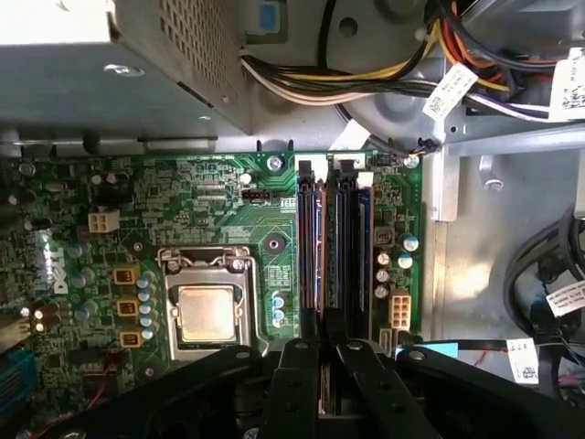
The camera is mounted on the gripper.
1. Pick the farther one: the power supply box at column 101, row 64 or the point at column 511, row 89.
the point at column 511, row 89
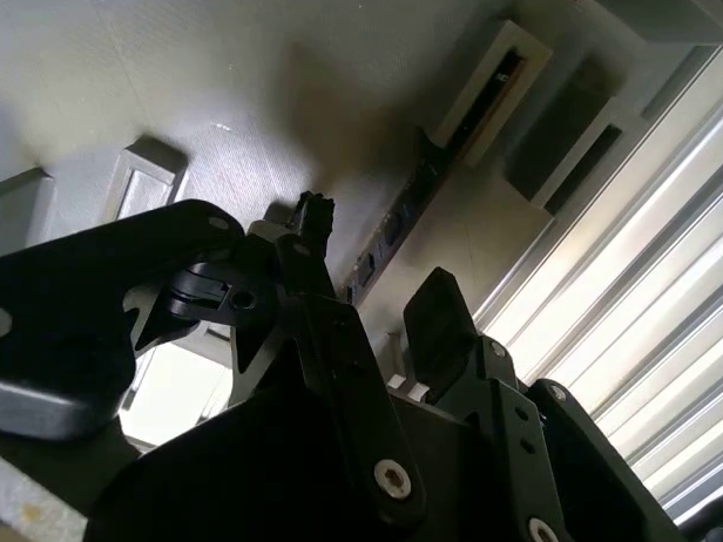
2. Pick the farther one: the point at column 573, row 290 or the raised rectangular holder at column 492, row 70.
the point at column 573, row 290
